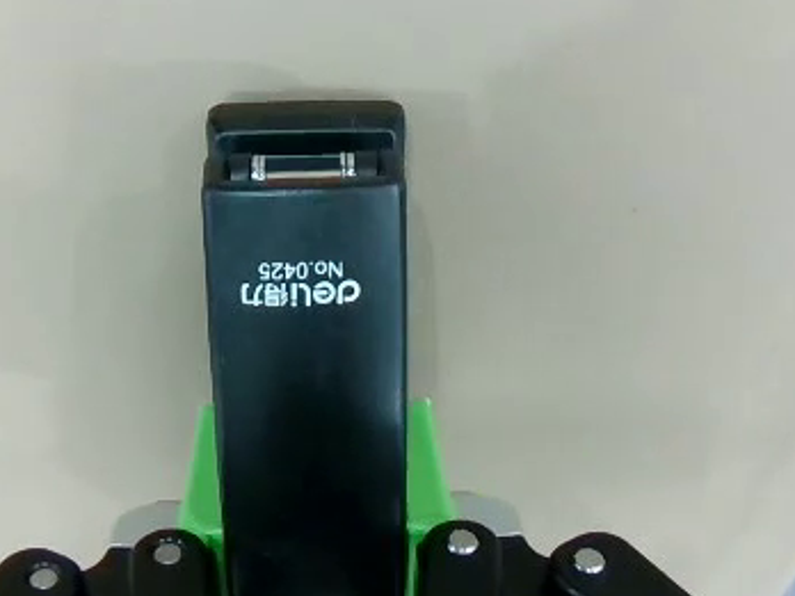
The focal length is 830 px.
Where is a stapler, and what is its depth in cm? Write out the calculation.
Pixel: (304, 389)
Opposite edges: (216, 415), (408, 412)
Apparent size = √((408 - 216)² + (415 - 412)²) = 192 px
Actual size ≈ 2.8 cm
Distance from the camera = focal length · actual size / apparent size = 830 · 2.8 / 192 = 12.1 cm
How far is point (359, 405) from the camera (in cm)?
11.7
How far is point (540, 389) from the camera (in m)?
0.161
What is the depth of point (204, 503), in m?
0.129
